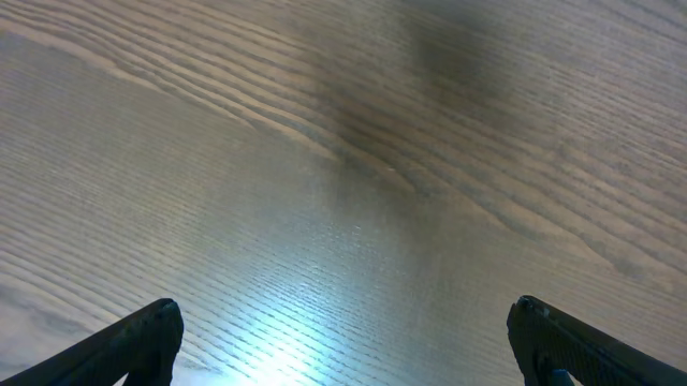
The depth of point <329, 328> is 26.1 centimetres.
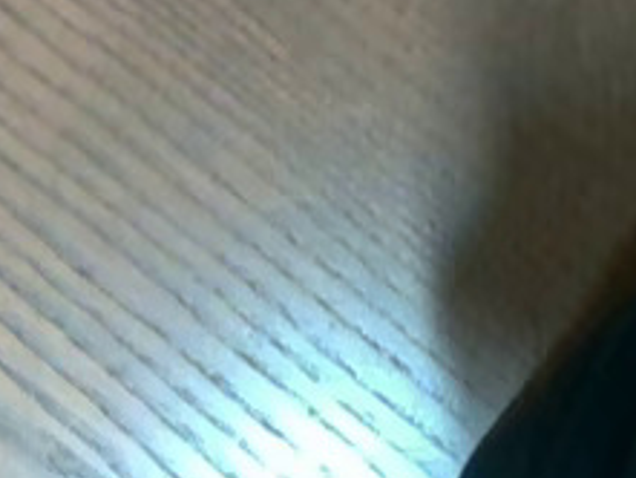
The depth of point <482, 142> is 16.9 centimetres.
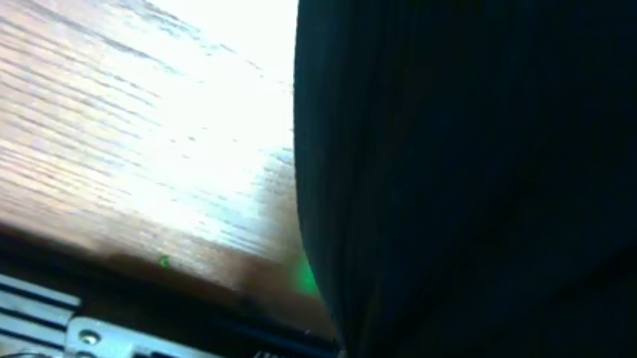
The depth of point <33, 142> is 20.5 centimetres.
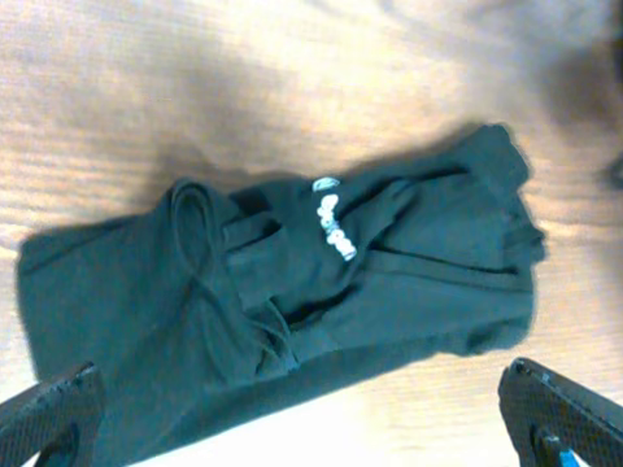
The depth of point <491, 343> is 34.2 centimetres.
